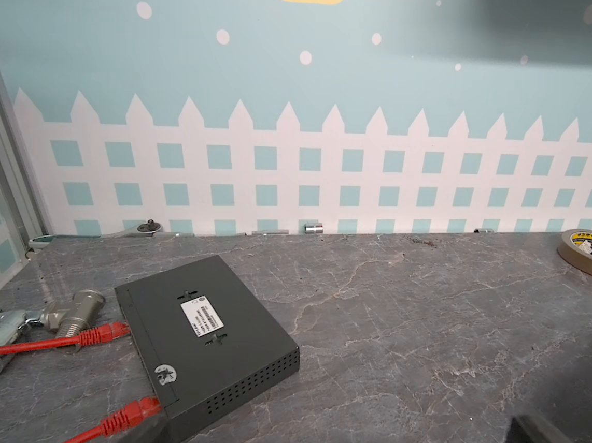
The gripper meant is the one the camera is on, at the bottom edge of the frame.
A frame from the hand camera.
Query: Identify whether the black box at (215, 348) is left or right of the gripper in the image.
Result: Going by the photo, left.
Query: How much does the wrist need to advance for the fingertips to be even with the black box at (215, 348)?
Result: Around 5.3 in forward.
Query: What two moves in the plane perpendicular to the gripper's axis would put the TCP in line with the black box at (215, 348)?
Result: Move the gripper 3.5 in left and 3.8 in down.
